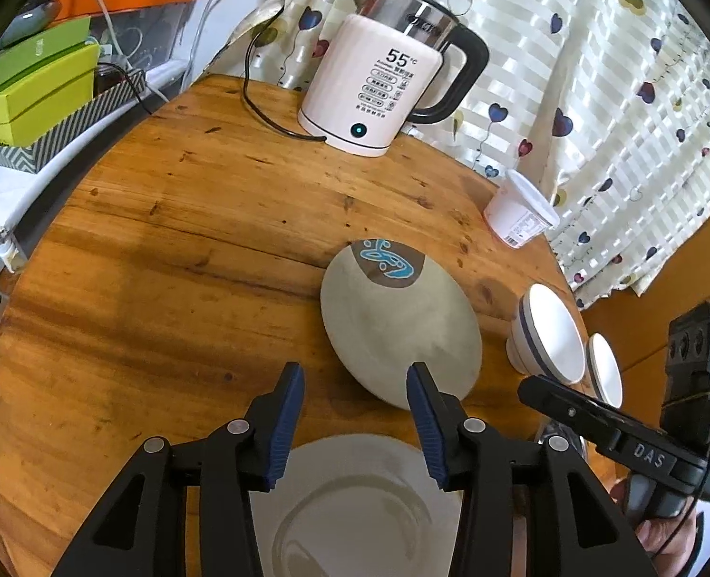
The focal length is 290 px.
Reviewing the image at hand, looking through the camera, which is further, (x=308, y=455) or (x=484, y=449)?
(x=308, y=455)

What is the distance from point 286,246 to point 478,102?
52.3 centimetres

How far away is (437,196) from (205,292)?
339mm

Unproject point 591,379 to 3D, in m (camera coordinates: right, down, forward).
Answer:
(0.290, 0.108, 0.257)

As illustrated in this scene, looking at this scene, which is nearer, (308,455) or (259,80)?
(308,455)

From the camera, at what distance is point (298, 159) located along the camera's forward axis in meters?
0.304

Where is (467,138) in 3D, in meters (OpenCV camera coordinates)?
(0.245, -0.327, 0.543)

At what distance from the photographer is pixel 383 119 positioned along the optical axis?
32.4cm

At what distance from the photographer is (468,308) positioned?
259mm

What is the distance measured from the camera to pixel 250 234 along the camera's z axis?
0.724 feet

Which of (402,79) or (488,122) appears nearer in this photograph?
(402,79)

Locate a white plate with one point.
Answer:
(355, 513)

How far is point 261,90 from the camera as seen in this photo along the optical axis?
1.261 ft

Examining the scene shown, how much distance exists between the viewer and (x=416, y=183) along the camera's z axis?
392 millimetres

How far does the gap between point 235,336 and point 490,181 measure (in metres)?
0.617

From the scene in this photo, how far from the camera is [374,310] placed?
0.730ft

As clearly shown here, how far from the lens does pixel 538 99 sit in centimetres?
44.0

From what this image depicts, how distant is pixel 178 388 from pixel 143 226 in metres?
0.129
